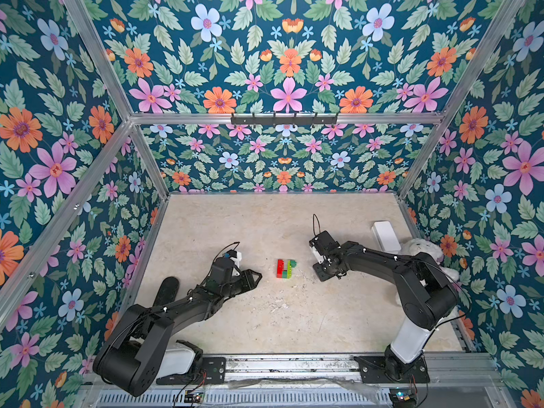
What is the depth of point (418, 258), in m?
0.527
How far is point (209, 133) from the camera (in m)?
1.012
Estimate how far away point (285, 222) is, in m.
1.119
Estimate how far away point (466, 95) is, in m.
0.864
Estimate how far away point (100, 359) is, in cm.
42.9
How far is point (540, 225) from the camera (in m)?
0.636
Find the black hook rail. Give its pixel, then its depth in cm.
(234, 120), 93.1 cm
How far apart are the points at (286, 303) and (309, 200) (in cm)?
51.8
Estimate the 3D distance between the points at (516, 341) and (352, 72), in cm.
94.1
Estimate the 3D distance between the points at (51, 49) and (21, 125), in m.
0.232
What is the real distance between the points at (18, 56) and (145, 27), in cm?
32.8
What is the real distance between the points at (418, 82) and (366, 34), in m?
0.261
